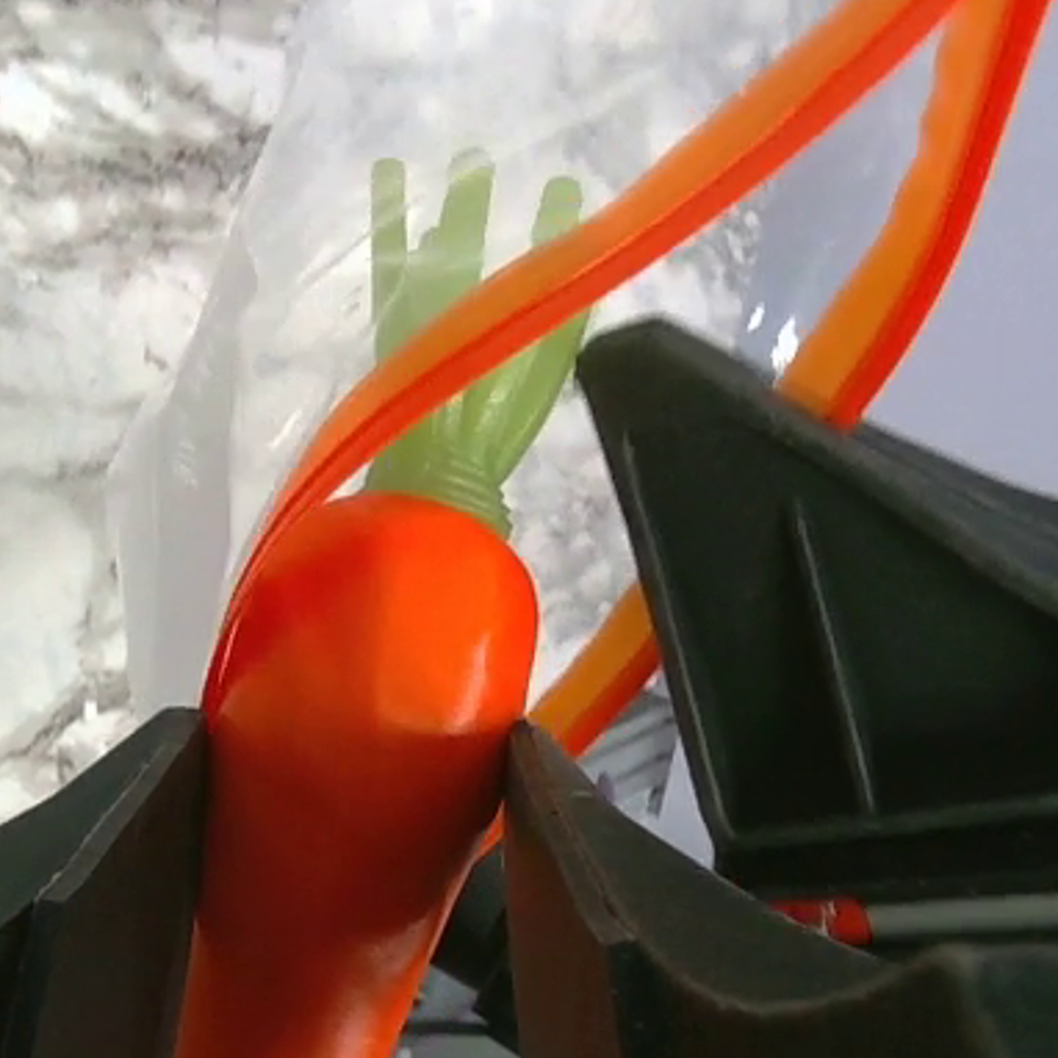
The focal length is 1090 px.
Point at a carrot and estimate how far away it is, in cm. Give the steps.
Pixel: (369, 677)
Endpoints: (212, 755), (489, 824)
Span in pixels = √((489 - 212)² + (824 - 755)²) = 285 px
Actual span ≈ 3.7 cm
Distance = focal length · actual span / span in pixels = 1090 · 3.7 / 285 = 14.2 cm
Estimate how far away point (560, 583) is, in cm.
62.6
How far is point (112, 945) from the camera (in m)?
0.10
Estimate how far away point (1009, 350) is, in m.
0.64
